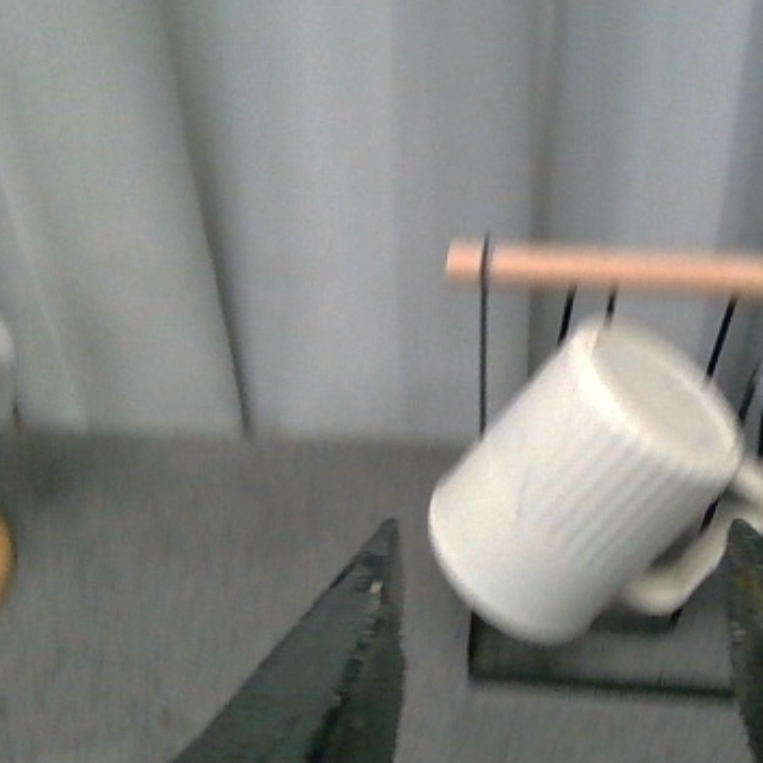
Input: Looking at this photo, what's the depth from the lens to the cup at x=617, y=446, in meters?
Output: about 0.276 meters
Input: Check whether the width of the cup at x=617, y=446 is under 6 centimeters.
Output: nope
